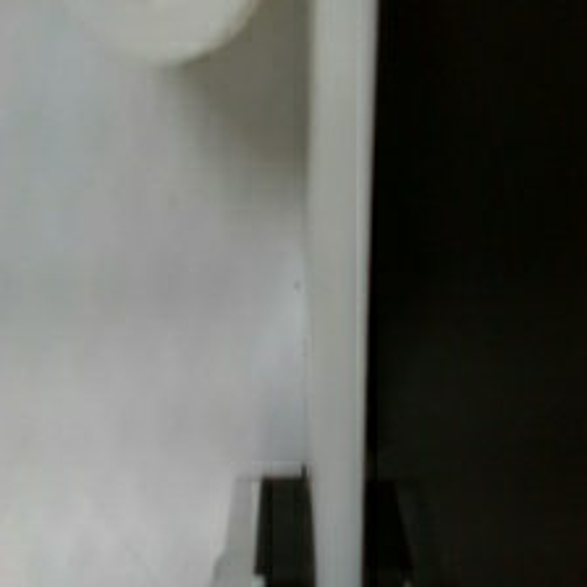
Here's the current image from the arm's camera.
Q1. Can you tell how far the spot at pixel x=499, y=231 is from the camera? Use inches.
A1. 3.5 in

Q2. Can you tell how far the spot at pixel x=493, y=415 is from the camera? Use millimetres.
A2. 97 mm

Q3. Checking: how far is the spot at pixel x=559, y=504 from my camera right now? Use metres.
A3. 0.103 m

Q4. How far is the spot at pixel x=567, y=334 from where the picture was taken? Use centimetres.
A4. 9.5 cm

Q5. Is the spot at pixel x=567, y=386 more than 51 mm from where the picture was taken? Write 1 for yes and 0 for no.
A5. 1

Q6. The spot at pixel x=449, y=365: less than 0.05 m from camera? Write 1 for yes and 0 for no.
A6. 0

